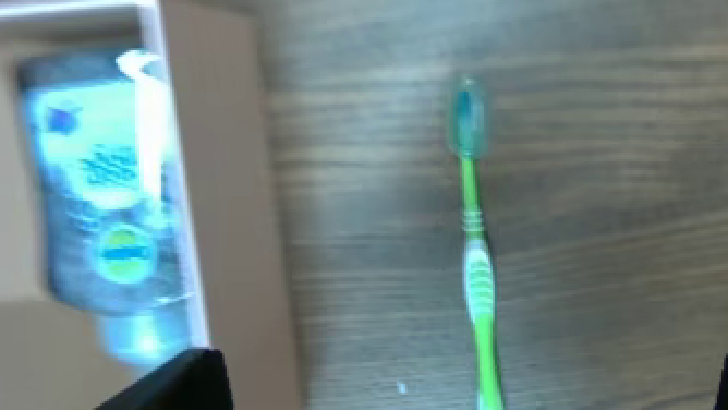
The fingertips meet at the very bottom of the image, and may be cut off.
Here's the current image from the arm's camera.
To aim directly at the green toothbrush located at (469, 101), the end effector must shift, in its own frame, down.
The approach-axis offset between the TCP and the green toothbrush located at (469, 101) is 0.223 meters.
